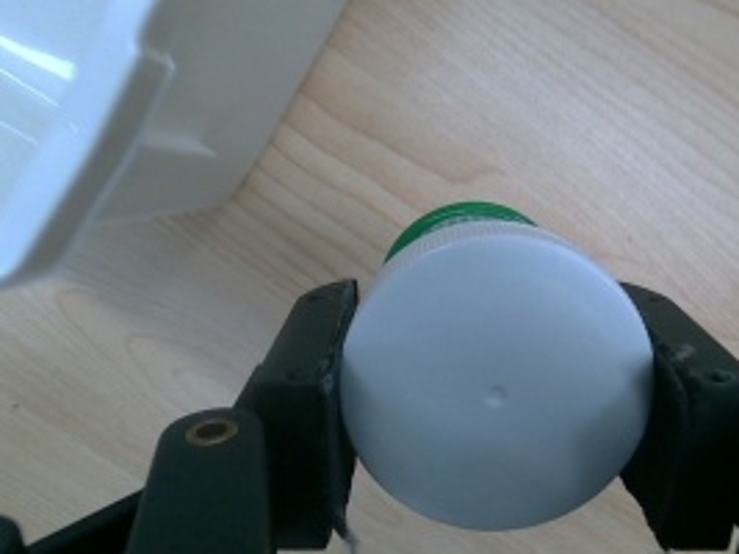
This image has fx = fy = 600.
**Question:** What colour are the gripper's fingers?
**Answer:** Black

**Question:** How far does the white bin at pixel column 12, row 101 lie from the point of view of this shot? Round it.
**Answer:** 22 cm

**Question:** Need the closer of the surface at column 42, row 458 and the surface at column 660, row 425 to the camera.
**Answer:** the surface at column 660, row 425

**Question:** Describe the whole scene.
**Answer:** A black gripper holds a round container with a white lid and a bit of green showing behind it. Below is a light wood-grain surface, and part of a white plastic bin is visible in the upper left.

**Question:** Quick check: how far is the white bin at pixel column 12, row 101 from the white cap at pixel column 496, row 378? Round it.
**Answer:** 21 cm

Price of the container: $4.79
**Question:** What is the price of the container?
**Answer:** $4.79

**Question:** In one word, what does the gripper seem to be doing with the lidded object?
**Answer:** Holding

